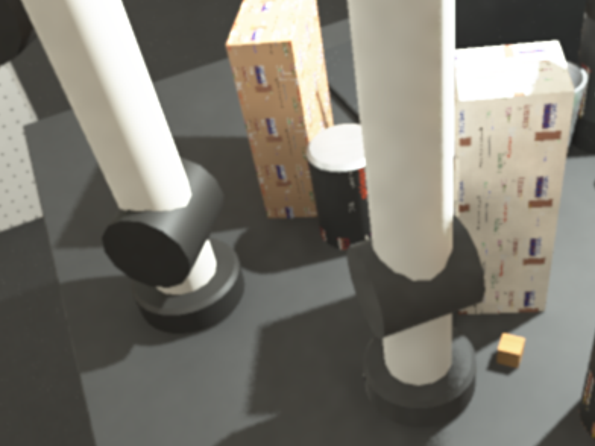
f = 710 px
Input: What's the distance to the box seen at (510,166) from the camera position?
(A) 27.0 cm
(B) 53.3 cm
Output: (B)
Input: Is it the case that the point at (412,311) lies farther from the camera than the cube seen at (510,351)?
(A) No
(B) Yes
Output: (A)
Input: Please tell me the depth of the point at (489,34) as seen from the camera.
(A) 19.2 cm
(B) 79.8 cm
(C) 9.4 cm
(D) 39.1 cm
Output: (B)
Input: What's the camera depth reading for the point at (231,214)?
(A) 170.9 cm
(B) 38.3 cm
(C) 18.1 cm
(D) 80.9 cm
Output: (D)
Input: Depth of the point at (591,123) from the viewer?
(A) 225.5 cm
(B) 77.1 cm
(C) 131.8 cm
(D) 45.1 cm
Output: (B)
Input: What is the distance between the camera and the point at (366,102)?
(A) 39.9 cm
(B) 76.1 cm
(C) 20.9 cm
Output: (A)
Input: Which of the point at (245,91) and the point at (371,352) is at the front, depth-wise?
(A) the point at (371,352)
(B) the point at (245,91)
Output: (A)
